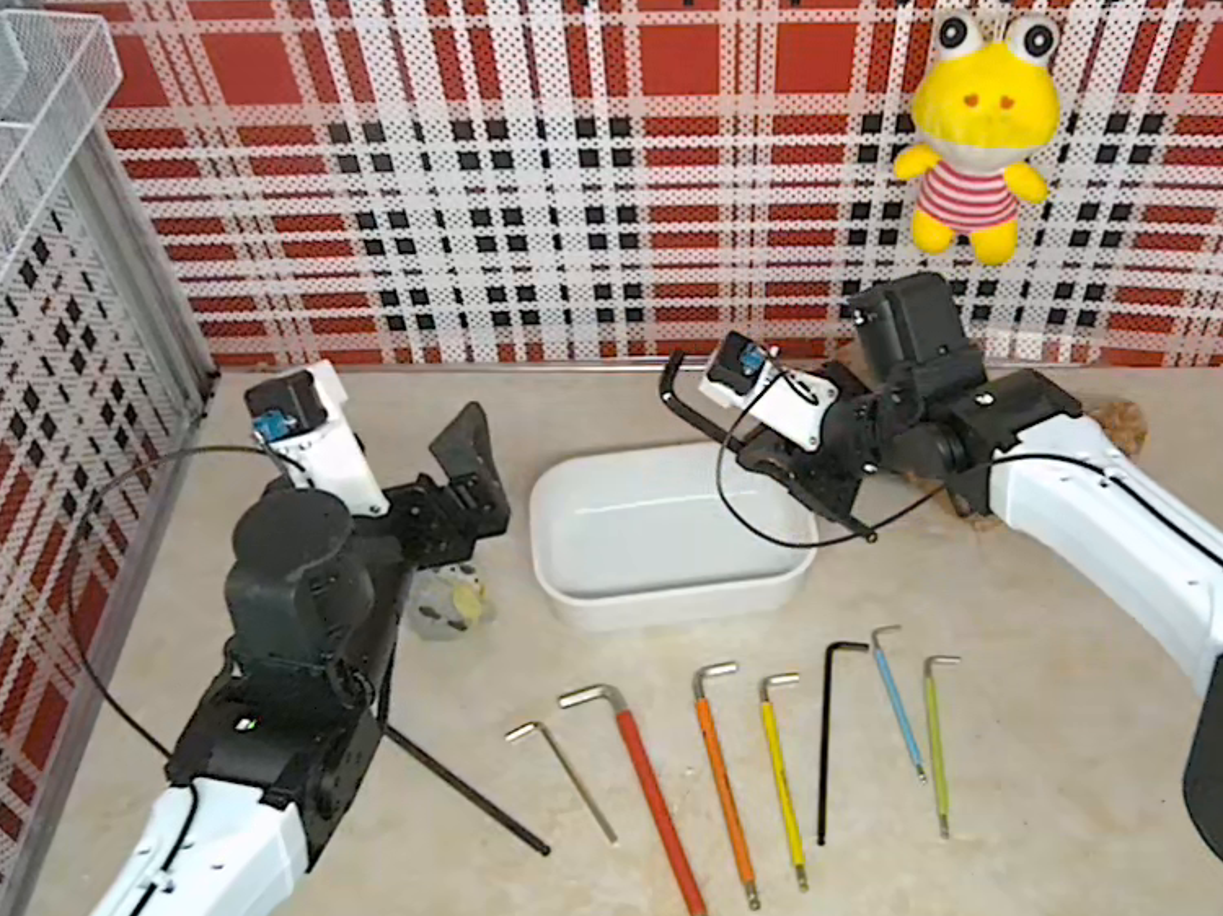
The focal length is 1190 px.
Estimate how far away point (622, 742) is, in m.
0.968
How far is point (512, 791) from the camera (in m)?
0.947
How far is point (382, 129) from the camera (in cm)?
106.8
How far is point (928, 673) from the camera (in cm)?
101.4
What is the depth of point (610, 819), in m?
0.933
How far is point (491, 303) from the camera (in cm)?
124.2
